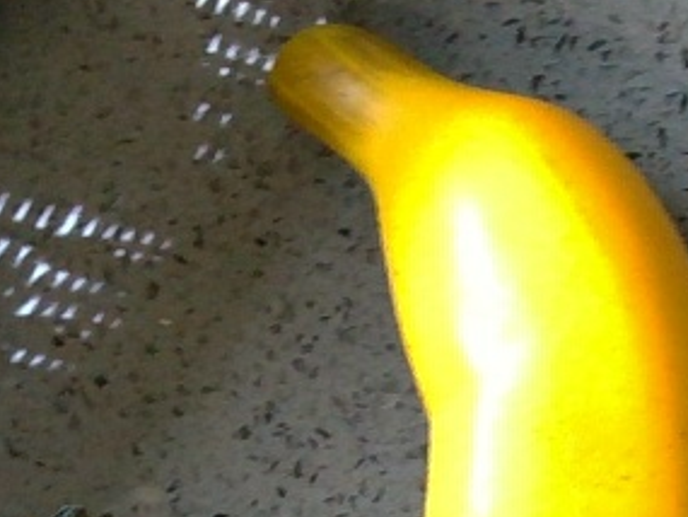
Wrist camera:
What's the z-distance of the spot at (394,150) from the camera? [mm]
Somewhere near 128 mm.
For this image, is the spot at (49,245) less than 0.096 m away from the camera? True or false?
False
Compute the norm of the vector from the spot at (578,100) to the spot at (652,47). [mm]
They're about 13 mm apart.
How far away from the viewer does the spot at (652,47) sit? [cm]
Close to 13.7 cm.
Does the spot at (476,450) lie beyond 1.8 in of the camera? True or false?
True
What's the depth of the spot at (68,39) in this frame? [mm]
I'd say 181 mm.
